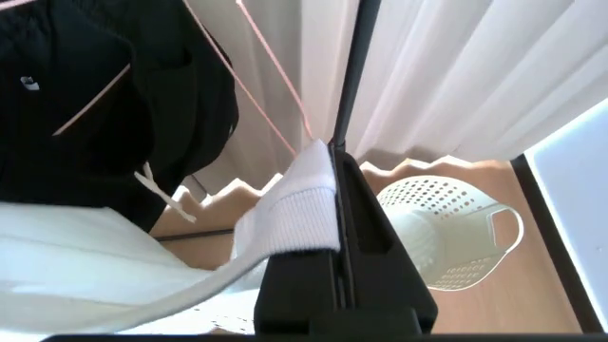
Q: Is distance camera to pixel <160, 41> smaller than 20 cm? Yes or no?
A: no
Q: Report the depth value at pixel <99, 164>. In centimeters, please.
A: 40.6 cm
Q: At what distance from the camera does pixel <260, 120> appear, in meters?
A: 1.000 m
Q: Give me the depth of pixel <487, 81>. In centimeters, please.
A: 87.9 cm
